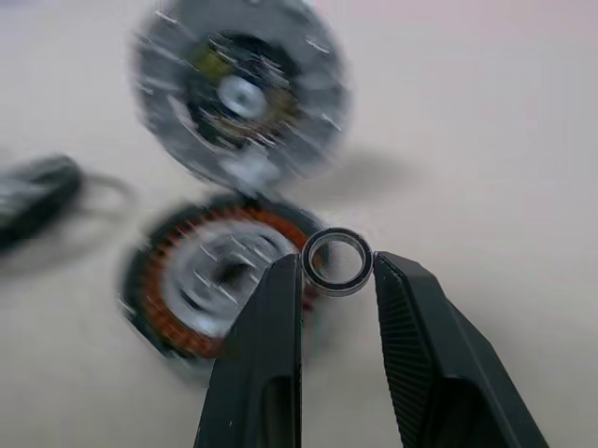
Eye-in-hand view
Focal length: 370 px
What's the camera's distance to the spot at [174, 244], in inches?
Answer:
Around 7 inches.
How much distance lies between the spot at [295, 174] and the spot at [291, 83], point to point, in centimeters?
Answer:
Around 4 centimeters.
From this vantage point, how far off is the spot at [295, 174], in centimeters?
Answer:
Around 18 centimeters.
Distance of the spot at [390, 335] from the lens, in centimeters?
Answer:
Around 8 centimeters.
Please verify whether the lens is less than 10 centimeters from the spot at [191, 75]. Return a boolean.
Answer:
False
